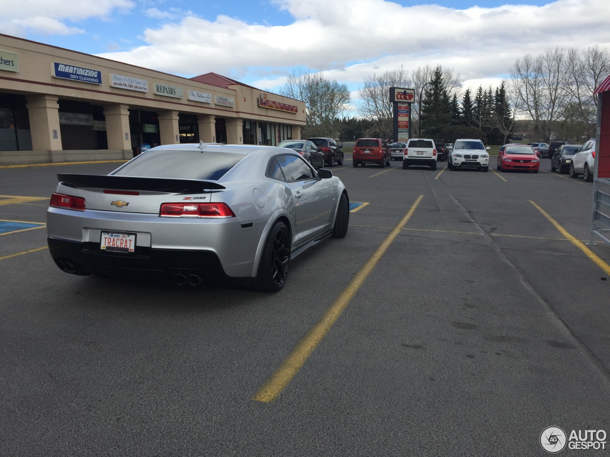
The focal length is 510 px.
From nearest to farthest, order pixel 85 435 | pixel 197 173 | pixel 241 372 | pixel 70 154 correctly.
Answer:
1. pixel 85 435
2. pixel 241 372
3. pixel 197 173
4. pixel 70 154

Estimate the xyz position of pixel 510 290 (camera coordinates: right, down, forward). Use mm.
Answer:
(2185, 656, 5391)

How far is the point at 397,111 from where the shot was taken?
2381 inches

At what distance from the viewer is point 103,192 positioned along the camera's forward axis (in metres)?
4.49

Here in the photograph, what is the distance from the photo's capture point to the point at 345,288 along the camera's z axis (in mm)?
5395

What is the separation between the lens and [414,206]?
12383 millimetres

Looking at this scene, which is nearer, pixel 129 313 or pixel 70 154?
pixel 129 313

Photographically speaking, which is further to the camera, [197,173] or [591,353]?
[197,173]

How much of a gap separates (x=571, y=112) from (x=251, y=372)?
8546 cm

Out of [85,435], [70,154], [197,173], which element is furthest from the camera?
[70,154]

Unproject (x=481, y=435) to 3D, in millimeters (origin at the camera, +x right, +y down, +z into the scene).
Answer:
(935, 1102, 2693)

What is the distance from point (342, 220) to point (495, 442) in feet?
18.1

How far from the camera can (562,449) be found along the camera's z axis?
2604mm

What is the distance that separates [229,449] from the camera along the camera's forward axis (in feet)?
8.30

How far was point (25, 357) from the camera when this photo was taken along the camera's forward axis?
11.7 ft

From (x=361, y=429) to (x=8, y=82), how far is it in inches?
1040

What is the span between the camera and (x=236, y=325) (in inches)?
168

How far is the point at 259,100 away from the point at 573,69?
49459 mm

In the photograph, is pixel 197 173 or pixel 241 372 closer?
pixel 241 372

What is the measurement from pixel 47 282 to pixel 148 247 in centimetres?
185

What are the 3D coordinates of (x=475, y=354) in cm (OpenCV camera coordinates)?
(125, 93, 373)

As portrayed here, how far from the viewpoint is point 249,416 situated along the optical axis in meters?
2.84

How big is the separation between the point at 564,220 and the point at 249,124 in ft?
138
